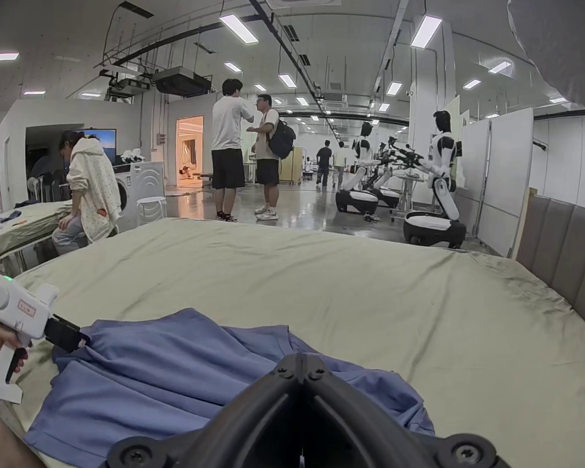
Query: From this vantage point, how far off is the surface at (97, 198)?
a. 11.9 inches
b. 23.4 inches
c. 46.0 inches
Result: c
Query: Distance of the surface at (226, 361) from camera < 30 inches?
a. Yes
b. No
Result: a
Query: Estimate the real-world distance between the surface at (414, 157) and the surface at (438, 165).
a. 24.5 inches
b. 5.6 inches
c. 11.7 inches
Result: c
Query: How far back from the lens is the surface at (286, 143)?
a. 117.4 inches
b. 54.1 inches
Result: a
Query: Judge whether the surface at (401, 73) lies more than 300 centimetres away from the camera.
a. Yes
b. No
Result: a
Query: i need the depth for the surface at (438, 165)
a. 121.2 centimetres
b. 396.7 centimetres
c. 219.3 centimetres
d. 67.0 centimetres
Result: c
